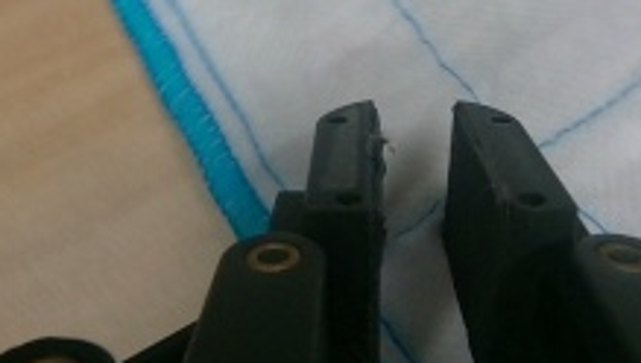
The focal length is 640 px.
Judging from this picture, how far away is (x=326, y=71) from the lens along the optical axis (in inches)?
5.72

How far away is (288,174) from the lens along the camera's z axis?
0.14m

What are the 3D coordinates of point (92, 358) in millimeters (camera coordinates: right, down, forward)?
(-21, 16, 61)

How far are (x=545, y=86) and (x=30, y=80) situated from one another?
120 mm

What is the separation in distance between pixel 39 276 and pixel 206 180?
0.04 m

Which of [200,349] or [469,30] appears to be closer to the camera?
[200,349]

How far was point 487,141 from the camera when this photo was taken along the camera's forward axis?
8.9cm

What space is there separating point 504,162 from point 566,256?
0.02 metres

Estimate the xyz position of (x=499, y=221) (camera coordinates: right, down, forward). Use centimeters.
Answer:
(2.1, 0.5, 7.5)

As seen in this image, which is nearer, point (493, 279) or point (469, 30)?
point (493, 279)

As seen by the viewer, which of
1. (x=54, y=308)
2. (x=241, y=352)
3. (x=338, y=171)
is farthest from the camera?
(x=54, y=308)

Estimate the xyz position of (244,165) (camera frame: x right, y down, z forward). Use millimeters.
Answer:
(-16, -4, 139)

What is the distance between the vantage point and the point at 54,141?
14.6cm

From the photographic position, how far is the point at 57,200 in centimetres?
14.1

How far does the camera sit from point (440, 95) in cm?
14.4

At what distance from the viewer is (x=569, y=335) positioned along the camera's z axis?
0.218 ft

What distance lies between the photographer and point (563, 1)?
146 mm

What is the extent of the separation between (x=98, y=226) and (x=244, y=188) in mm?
32

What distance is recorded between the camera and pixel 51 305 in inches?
5.29

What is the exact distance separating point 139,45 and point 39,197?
4.1 cm

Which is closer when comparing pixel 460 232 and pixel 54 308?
pixel 460 232

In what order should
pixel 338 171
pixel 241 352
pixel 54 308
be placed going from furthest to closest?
pixel 54 308
pixel 338 171
pixel 241 352
